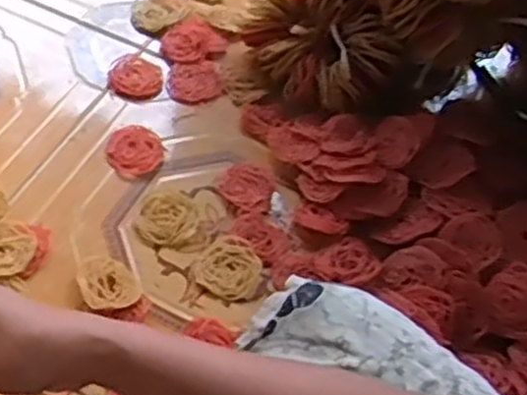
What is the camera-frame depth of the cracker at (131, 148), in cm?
80.8
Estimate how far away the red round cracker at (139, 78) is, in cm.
87.5
